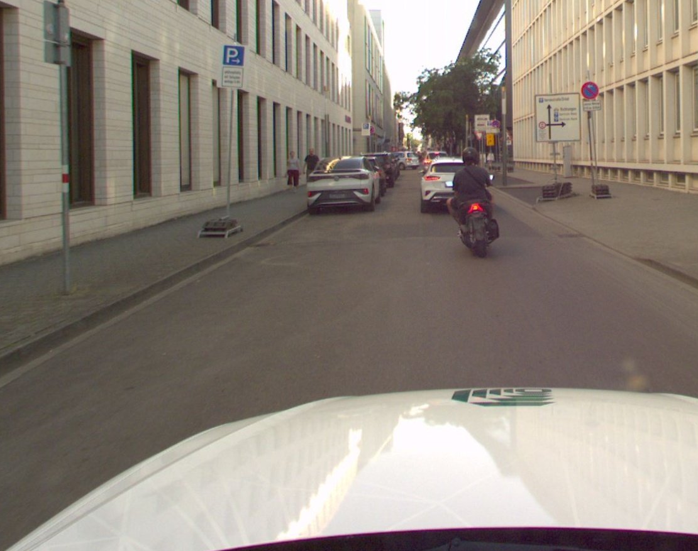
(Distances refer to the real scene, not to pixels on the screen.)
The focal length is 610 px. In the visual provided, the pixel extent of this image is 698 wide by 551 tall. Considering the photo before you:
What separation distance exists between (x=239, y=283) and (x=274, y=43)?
19362 mm

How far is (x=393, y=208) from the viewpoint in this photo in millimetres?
18018

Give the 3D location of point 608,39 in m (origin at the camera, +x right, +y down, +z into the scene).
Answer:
(10.90, -9.74, 23.11)

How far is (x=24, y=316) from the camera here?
7.06 m

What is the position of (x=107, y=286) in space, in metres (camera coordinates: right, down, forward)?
(-2.77, 0.04, 8.40)

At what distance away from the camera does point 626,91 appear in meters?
21.1

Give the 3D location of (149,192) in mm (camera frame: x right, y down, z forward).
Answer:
(-4204, -1909, 14796)

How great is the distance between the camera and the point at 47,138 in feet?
34.7

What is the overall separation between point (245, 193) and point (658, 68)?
14.4m

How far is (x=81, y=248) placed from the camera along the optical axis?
1153cm

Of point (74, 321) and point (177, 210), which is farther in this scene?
point (177, 210)

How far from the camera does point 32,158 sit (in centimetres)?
1027

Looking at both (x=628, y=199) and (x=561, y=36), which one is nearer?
(x=628, y=199)

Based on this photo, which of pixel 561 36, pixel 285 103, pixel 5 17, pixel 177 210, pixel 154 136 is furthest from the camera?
pixel 561 36

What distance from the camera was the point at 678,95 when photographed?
17293mm

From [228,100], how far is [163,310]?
1303cm

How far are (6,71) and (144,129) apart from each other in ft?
15.5

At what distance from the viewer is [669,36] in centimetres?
1700

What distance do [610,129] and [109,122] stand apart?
19.4 m

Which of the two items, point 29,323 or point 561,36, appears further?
point 561,36

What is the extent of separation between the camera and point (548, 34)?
34093 mm

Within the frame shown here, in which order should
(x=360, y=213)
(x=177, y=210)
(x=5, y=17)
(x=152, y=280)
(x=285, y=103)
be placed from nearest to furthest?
(x=152, y=280)
(x=5, y=17)
(x=177, y=210)
(x=360, y=213)
(x=285, y=103)

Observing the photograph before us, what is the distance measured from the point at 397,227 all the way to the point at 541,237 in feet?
11.4
